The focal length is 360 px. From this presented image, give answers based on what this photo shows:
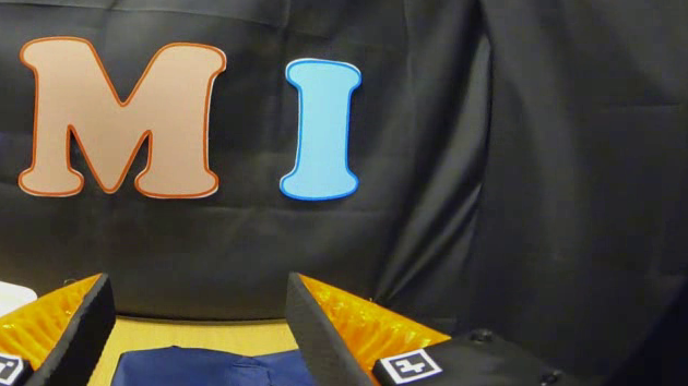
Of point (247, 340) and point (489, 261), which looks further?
point (489, 261)

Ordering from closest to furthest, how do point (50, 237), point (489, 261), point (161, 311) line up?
point (50, 237)
point (161, 311)
point (489, 261)

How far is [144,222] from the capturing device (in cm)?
54.9

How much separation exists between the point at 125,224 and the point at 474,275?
0.83 m

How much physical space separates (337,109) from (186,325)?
598mm

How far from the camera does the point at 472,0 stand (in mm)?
828

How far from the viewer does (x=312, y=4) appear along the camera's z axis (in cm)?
61.4

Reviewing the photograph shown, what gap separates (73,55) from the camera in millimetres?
400

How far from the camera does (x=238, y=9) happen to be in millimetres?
534

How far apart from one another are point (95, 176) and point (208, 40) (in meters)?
0.34

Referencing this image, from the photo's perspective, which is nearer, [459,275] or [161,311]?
[161,311]

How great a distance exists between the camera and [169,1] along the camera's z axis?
467 mm

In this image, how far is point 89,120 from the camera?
17.51 inches

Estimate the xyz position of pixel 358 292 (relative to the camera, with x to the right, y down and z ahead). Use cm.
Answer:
(5.1, 26.7, 81.6)

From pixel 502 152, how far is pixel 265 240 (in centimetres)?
60.4

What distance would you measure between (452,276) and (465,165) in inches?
12.49

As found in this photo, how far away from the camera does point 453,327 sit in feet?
2.94

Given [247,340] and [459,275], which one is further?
[459,275]

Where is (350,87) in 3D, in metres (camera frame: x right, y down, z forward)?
(0.020, -0.229, 0.665)

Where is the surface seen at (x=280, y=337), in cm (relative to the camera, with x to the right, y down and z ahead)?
(-10.4, 34.8, 68.1)

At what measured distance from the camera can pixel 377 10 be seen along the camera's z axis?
2.329ft

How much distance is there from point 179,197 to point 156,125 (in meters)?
0.15

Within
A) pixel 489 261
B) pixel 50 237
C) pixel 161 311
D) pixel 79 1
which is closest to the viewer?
pixel 79 1
